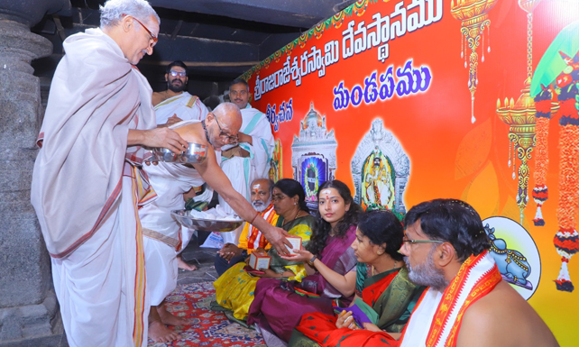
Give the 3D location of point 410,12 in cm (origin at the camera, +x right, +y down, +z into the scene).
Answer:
(82, -109, 274)

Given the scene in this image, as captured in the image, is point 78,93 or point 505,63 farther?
point 505,63

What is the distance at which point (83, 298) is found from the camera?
1.79 metres

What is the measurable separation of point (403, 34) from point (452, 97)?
67 centimetres

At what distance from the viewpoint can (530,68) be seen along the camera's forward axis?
197cm

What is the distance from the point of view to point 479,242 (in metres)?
1.52

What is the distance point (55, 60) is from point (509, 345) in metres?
7.52

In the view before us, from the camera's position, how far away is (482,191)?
7.38ft

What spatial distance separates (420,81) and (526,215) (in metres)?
1.10

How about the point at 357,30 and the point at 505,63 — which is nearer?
the point at 505,63

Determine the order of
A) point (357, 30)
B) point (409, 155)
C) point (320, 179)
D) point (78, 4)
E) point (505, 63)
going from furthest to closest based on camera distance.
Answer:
point (78, 4) > point (320, 179) > point (357, 30) > point (409, 155) > point (505, 63)

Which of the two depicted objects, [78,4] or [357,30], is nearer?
[357,30]

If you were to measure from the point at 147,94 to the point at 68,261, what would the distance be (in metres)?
0.90

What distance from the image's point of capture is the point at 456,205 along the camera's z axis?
65.5 inches

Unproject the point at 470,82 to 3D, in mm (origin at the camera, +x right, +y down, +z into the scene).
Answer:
(1033, -520, 2313)

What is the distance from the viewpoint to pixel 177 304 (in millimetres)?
4044

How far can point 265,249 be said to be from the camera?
3.87 metres

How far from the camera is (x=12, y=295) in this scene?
3.37 metres

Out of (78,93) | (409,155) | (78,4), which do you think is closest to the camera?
(78,93)

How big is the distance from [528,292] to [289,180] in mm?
2190

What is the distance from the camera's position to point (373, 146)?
126 inches

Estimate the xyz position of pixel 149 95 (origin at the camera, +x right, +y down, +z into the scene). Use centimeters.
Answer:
(-74, -41, 213)

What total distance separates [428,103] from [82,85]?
200 centimetres
